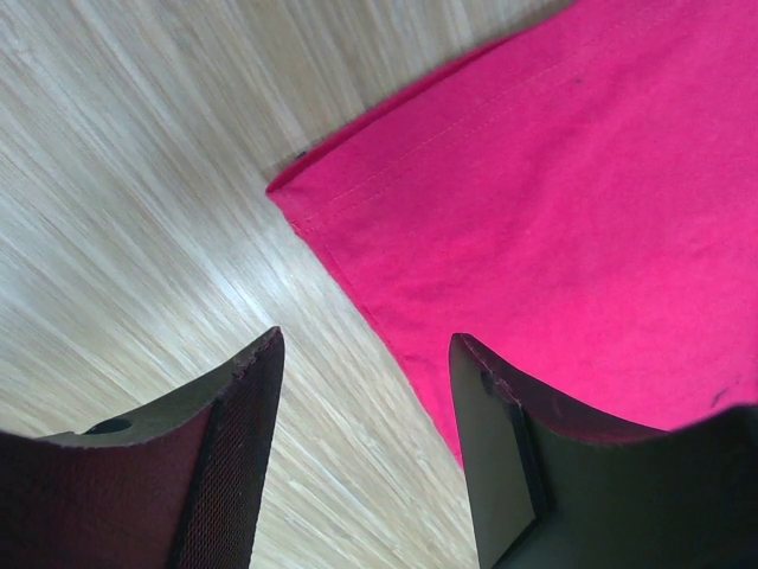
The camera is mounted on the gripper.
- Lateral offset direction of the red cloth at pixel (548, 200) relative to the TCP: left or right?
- Right.
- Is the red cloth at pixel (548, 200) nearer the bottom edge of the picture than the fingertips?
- No.
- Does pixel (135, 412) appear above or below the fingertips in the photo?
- Below.
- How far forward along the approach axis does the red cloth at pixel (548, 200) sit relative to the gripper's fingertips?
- 2.5 inches.
